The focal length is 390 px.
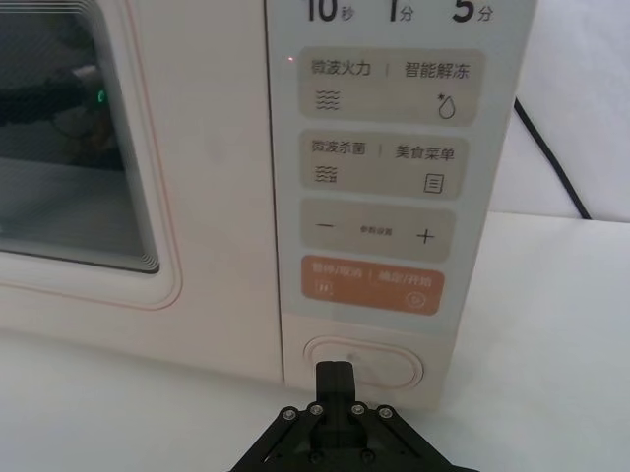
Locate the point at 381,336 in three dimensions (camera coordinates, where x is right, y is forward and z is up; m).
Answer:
(0.030, 0.175, -0.044)

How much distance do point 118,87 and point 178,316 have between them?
11.3cm

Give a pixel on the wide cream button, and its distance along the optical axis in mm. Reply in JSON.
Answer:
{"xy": [379, 362], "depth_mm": 183}

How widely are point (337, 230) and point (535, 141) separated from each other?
34.1 centimetres

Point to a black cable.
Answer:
(551, 157)

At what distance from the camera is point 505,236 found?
1.267 feet

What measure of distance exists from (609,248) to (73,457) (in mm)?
447

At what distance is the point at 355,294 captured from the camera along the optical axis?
16.6 centimetres

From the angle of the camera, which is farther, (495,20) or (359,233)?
(359,233)

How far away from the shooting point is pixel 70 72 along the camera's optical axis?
0.152m

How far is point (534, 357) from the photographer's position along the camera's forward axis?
0.248m

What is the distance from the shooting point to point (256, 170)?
0.149m

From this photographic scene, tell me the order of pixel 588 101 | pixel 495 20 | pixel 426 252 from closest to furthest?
pixel 495 20, pixel 426 252, pixel 588 101

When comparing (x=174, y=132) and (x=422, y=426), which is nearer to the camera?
(x=174, y=132)

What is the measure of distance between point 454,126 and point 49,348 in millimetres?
274

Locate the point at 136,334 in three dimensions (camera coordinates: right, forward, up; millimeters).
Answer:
(-101, 220, -55)

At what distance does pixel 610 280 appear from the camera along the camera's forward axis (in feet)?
1.047

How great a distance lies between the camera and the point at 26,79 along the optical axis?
0.159m

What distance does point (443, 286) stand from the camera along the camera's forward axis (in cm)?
15.5
